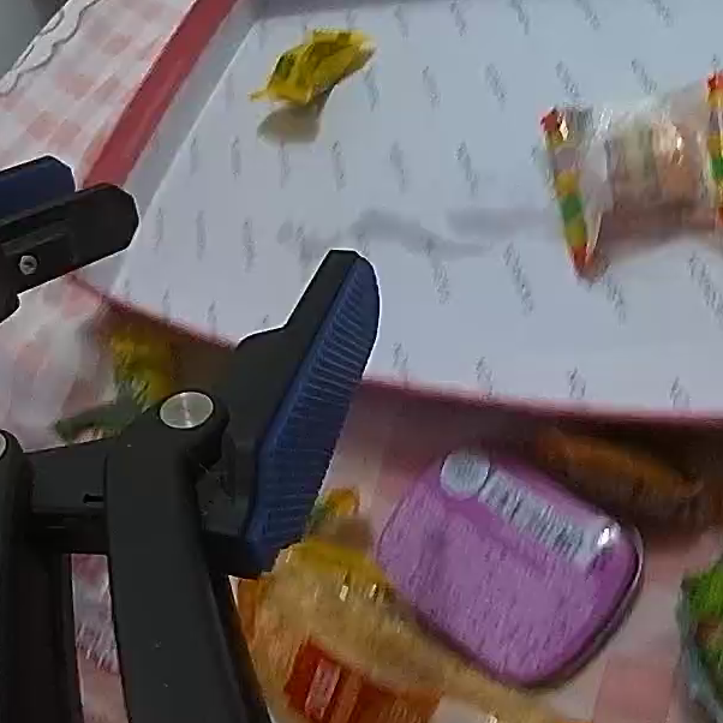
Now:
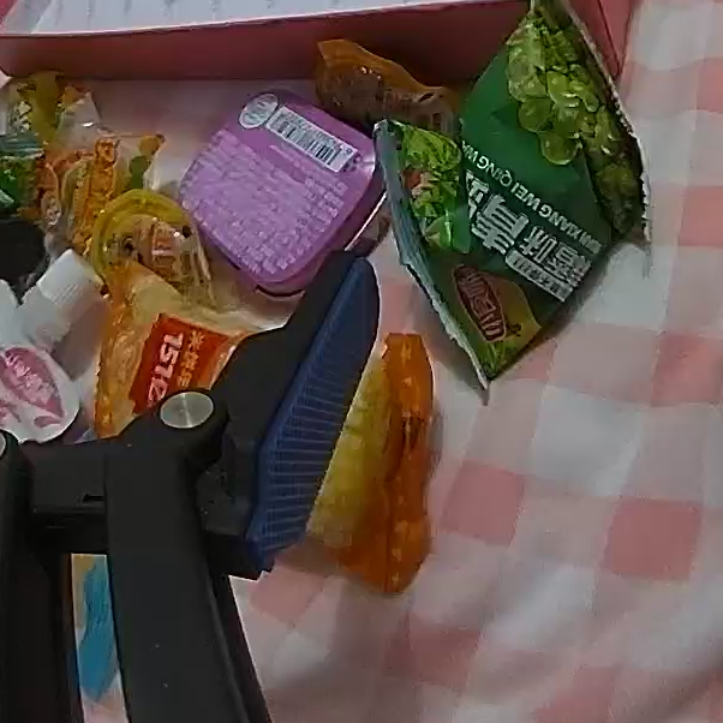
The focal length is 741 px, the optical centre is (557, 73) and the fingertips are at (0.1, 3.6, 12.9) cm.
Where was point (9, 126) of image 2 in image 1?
[119, 391]
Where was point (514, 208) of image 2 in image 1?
out of view
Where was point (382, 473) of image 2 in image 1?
out of view
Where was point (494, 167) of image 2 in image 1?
out of view
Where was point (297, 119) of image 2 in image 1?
[520, 490]
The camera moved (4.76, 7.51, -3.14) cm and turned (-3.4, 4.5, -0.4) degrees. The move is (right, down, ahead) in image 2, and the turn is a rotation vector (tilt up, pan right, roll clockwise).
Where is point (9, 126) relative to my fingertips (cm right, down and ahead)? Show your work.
Match in image 1: (119, 391)
Lens distortion: too large to triangulate
Depth by eye ≈ 22.7 cm
Right of the camera ≈ -21.1 cm
Down from the camera ≈ 2.0 cm
From the fingertips = (right, down, depth) − fingertips = (-21.1, 2.0, 22.7) − (0.1, 3.6, 12.9) = (-21.2, -1.6, 9.8) cm
If I closed now, would that point be between the fingertips? no
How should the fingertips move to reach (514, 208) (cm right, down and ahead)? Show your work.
Match in image 1: out of view, so can't triangulate
Depth by eye ≈ 13.9 cm
Right of the camera = (x − centre x) × depth / focal length = (514 − 557) × 13.9 / 741 = -0.8 cm
Down from the camera = (y − centre y) × depth / focal length = (208 − 73) × 13.9 / 741 = 2.5 cm
From the fingertips = (right, down, depth) − fingertips = (-0.8, 2.5, 13.9) − (0.1, 3.6, 12.9) = (-0.9, -1.1, 1.0) cm
If I closed now, would that point be between the fingertips? maybe
